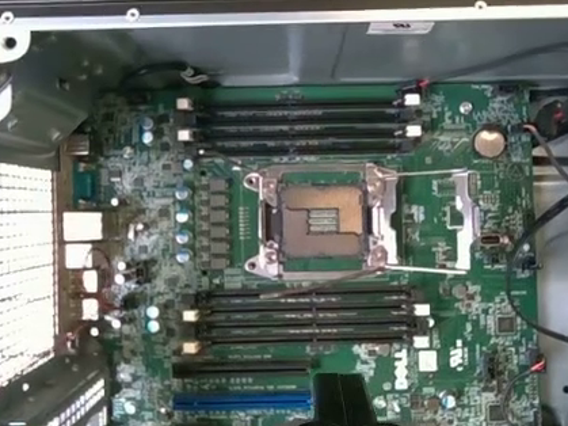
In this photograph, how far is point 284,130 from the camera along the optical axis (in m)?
0.357

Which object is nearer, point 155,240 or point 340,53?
point 340,53

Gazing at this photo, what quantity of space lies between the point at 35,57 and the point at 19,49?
0.096ft

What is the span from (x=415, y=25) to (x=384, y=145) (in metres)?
0.119

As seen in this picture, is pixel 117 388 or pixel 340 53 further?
pixel 117 388

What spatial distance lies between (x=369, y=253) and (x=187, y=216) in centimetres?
12.2

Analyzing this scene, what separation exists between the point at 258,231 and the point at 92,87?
13.6cm

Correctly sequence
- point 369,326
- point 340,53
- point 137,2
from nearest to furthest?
point 137,2
point 340,53
point 369,326

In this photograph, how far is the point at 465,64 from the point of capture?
30.7 centimetres

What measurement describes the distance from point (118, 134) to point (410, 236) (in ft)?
0.681

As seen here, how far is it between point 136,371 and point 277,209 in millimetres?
143

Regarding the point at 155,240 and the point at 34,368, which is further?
the point at 155,240

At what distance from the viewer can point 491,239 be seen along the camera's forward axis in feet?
1.121

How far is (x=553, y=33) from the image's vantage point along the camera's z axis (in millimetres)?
231

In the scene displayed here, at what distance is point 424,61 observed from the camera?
0.996 feet

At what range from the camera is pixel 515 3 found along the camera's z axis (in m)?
0.204

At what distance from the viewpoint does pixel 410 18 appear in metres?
0.207

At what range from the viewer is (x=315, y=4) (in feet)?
0.675

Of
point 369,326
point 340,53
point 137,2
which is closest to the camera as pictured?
point 137,2

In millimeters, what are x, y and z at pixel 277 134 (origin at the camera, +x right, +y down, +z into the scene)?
(-4, -52, 357)

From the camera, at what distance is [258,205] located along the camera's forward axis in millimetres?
357

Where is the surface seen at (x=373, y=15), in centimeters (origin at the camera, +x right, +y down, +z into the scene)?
(3.5, -7.8, 20.6)

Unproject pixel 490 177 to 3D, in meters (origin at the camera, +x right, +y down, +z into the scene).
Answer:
(0.139, -0.024, 0.354)
